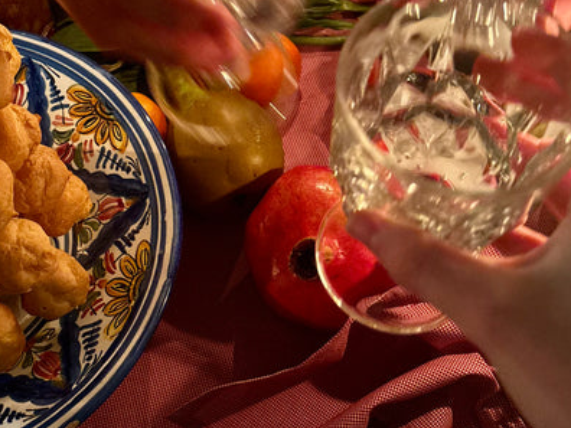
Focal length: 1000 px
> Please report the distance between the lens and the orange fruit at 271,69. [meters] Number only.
0.786
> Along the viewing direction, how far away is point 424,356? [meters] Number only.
0.715
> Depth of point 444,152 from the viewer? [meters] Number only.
0.733
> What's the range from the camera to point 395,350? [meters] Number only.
0.718
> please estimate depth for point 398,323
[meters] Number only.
0.719
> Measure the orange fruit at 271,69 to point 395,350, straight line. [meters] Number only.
0.237
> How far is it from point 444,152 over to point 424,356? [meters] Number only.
0.150
